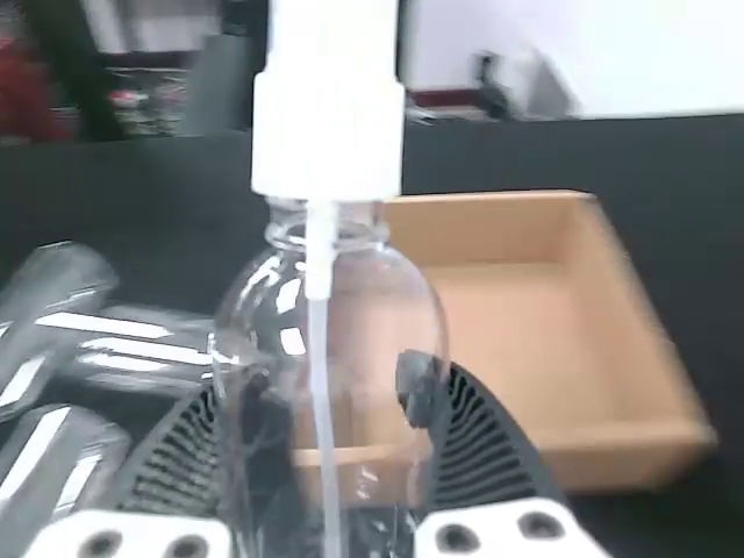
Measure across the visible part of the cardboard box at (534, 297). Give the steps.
Actual span ≈ 16.1 cm
Edge pixels: (481, 194), (632, 487)
Span in pixels = √((632 - 481)² + (487 - 194)²) = 330 px
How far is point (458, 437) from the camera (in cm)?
9.9
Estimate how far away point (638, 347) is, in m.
0.242
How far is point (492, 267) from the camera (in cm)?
31.9
